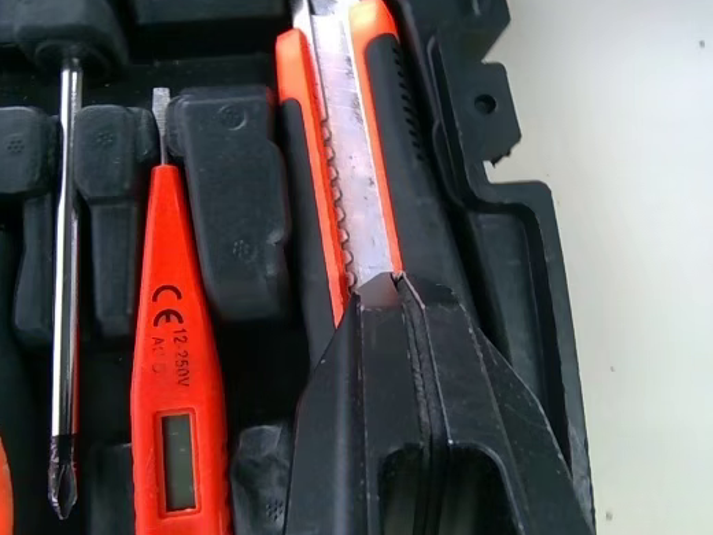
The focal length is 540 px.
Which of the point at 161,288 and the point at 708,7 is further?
the point at 708,7

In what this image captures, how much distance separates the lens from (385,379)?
0.067m

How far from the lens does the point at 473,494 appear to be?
0.061m

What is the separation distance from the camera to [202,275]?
0.354ft

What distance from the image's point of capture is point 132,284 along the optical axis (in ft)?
0.354

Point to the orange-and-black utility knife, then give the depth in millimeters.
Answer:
(347, 165), 118 millimeters

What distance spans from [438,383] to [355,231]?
0.178ft

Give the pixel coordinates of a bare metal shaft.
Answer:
[65, 331]

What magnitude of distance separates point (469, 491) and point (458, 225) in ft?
0.212

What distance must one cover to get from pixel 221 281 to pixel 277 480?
39 mm

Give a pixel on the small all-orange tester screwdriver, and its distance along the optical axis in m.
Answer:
(174, 386), 0.101 m

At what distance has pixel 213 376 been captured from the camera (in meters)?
0.104

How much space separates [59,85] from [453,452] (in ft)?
0.386

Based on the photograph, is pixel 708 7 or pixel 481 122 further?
pixel 708 7

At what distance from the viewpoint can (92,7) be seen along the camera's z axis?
0.378 ft

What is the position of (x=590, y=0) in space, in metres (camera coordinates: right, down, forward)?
(0.067, -0.076, 0.154)

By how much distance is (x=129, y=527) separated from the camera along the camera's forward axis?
0.337 ft

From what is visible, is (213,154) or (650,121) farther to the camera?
(650,121)

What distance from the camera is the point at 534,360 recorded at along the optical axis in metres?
0.106

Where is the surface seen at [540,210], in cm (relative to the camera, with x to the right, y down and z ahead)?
(3.7, -1.2, 11.0)
